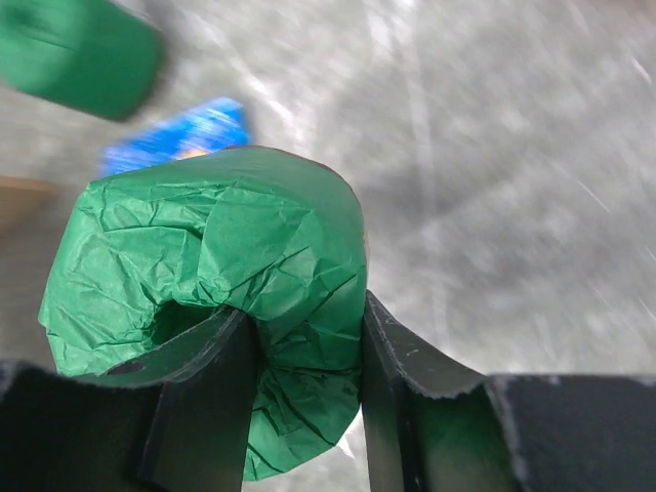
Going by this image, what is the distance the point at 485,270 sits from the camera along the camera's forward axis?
317 mm

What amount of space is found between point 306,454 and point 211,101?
0.356 m

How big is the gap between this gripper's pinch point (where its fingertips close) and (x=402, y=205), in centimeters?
20.7

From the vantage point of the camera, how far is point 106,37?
1.113 ft

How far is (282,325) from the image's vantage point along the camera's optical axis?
0.119 m

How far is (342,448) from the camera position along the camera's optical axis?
1.182ft

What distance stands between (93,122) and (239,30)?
7.93 inches

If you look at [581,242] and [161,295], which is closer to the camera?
[161,295]

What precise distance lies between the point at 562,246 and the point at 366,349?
0.839ft

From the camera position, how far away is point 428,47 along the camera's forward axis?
327 millimetres

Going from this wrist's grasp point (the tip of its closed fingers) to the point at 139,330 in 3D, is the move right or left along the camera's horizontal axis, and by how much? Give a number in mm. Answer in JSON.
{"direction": "left", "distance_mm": 52}

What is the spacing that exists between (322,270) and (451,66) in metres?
0.273

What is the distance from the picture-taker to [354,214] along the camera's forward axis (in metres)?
0.146

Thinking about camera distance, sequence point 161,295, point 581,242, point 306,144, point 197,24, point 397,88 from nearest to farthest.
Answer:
point 161,295
point 581,242
point 397,88
point 306,144
point 197,24

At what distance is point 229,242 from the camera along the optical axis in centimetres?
11.7

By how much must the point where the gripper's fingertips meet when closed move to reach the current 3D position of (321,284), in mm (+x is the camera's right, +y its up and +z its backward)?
(4, 7, 29)

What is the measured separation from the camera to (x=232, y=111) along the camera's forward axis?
36.7 cm

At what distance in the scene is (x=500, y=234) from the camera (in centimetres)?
31.3

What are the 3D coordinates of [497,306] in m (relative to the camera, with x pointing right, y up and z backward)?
(0.135, -0.046, -0.315)

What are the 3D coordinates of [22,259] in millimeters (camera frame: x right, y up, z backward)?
(-379, -14, -493)

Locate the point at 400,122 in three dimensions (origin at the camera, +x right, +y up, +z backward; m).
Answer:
(0.062, 0.106, -0.336)

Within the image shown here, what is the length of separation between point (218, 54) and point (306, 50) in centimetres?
9.4

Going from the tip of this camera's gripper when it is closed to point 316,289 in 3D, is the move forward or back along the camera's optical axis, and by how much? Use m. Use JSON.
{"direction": "back", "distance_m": 0.030}

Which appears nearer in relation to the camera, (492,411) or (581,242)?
(492,411)

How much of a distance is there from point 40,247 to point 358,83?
1.386 ft

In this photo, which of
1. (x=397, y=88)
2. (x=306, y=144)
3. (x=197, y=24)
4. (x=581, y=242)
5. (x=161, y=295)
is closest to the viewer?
(x=161, y=295)

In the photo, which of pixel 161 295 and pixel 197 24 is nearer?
pixel 161 295
